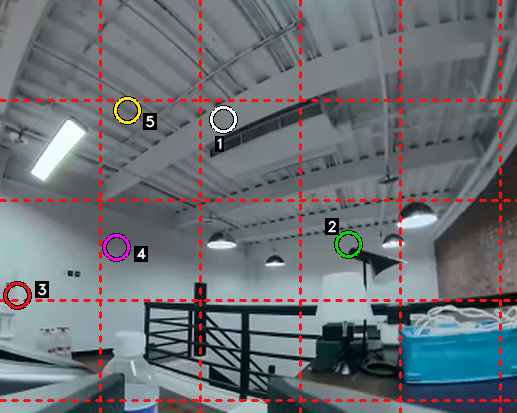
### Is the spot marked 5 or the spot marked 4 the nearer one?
The spot marked 5

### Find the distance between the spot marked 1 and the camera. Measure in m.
2.26 m

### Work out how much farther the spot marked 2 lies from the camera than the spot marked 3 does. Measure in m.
3.62 m

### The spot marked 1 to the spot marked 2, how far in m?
4.22 m

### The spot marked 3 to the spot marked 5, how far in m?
2.73 m

